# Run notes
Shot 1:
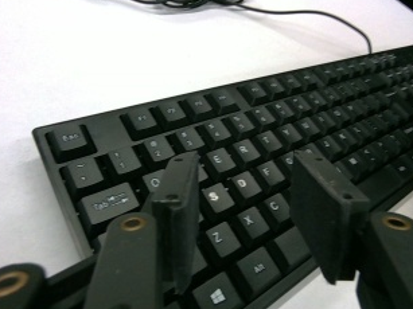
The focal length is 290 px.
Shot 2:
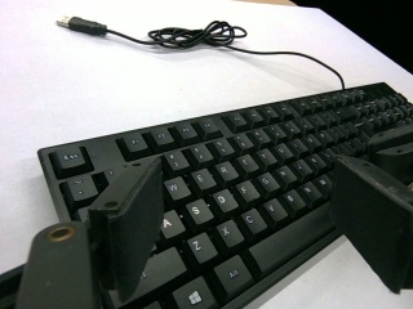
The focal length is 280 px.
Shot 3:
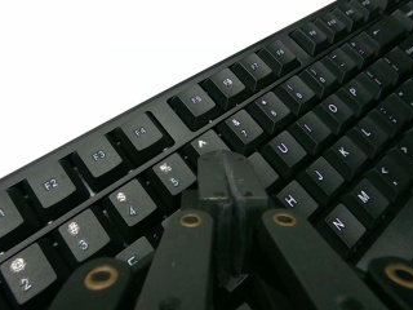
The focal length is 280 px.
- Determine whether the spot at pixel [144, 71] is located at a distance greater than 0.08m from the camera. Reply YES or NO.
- YES
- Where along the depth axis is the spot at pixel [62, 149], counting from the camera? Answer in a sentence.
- The spot at pixel [62, 149] is at a depth of 0.105m.
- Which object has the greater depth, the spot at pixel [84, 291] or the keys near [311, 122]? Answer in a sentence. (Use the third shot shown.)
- From the camera's viewpoint, the farther of the spot at pixel [84, 291] and the keys near [311, 122] is the keys near [311, 122].
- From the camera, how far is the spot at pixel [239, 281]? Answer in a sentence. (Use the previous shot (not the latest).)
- The camera's distance to the spot at pixel [239, 281] comes out to 0.144m.
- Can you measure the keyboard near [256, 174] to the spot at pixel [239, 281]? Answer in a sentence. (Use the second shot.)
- Between the keyboard near [256, 174] and the spot at pixel [239, 281], the distance is 0.077m.
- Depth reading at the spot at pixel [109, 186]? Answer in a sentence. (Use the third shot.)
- The depth of the spot at pixel [109, 186] is 0.103m.
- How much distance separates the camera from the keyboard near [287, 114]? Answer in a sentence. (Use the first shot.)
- The distance between the lens and the keyboard near [287, 114] is 0.199m.
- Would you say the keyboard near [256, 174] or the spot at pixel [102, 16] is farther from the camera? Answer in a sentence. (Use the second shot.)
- Between the keyboard near [256, 174] and the spot at pixel [102, 16], the more distant from the lens is the spot at pixel [102, 16].
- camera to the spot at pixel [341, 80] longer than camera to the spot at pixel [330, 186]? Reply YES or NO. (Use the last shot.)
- YES
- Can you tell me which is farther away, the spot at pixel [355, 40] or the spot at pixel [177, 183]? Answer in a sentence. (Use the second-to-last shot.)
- Of the pair the spot at pixel [355, 40] and the spot at pixel [177, 183], the one farther out is the spot at pixel [355, 40].
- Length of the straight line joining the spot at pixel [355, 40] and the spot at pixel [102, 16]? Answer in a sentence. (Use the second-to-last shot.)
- In the real scene, the spot at pixel [355, 40] and the spot at pixel [102, 16] are separated by 0.478m, point to point.
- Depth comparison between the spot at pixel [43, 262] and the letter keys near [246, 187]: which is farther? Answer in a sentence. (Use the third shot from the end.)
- Of the two, the spot at pixel [43, 262] and the letter keys near [246, 187], the farther is the letter keys near [246, 187].
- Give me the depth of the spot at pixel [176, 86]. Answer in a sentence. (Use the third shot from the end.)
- From the lens, the spot at pixel [176, 86] is about 0.222m away.
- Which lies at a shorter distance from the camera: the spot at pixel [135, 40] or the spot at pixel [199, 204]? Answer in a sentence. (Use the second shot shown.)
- From the camera's viewpoint, the closer of the spot at pixel [135, 40] and the spot at pixel [199, 204] is the spot at pixel [199, 204].
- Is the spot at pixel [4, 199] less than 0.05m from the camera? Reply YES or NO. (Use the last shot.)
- NO
